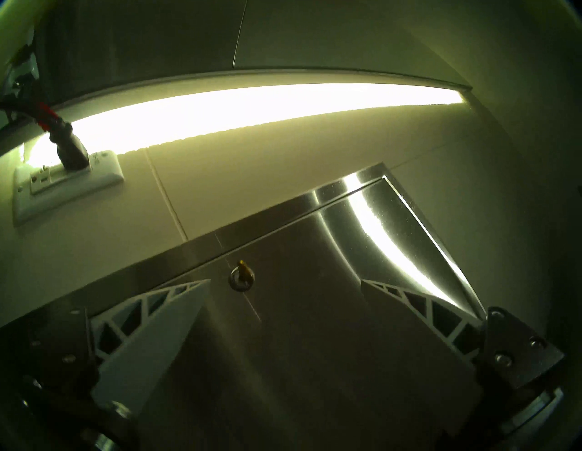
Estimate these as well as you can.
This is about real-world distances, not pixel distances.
> Please estimate how far point (169, 212) lies from point (287, 96). A rough figure will do.
24 cm
> Please estimate how far point (261, 343) lies from point (440, 220). A rough figure will do.
33 cm
> Please estimate how far point (166, 97) lies from point (309, 324). A rough figure will do.
27 cm
> Tell me by how much point (440, 220) is farther from the camera than point (261, 343). A rough figure will do.
16 cm
> I want to know how far point (169, 212) is from the camera. A rough figure will do.
20 cm
> Estimate how far from the lens point (309, 324) is. A rough figure will do.
19 cm
